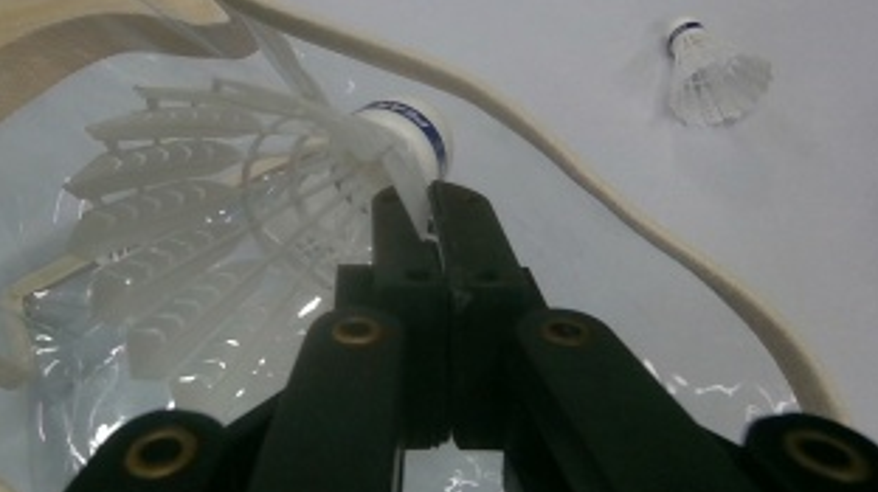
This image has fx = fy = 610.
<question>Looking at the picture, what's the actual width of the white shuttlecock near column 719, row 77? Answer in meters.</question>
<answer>0.066 meters</answer>
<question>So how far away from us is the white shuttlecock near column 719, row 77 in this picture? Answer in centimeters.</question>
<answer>43.3 centimeters</answer>
